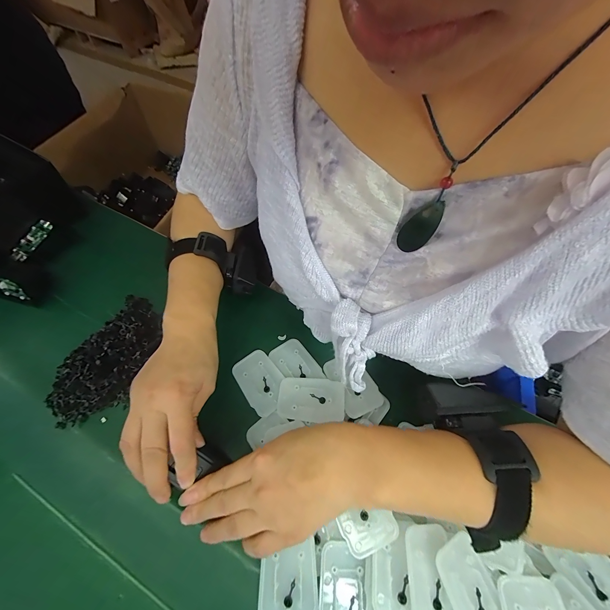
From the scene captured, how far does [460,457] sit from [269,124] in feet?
0.851

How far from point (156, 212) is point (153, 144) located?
1.061 ft

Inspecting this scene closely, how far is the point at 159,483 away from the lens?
0.220m

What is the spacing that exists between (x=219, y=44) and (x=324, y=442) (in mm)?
304

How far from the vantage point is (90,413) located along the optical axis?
0.902ft

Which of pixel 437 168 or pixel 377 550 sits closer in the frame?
pixel 437 168

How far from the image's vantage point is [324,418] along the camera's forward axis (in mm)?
276

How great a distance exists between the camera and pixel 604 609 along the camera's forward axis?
0.684ft

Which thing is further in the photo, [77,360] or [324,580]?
[77,360]

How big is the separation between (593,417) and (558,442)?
2.8 cm

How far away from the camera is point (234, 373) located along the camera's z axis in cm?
30.7

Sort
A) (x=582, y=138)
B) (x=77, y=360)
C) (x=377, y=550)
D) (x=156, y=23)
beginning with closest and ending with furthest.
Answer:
(x=582, y=138) < (x=377, y=550) < (x=77, y=360) < (x=156, y=23)

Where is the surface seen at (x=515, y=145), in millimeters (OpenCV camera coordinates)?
(97, -73, 124)

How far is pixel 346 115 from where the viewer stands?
0.525 feet

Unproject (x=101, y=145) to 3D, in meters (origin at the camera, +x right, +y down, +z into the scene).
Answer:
(-0.574, -0.448, 0.758)

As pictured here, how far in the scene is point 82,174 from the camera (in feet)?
2.404

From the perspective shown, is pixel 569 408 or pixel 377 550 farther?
pixel 377 550

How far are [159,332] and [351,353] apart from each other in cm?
24.8

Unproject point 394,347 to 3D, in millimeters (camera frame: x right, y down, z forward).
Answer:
(61, 29, 183)

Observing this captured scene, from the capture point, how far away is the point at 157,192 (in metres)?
0.826

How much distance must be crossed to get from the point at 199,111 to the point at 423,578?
16.88 inches

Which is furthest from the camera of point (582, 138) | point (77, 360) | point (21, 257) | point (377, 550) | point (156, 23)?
point (156, 23)

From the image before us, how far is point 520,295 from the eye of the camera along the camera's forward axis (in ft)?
0.462
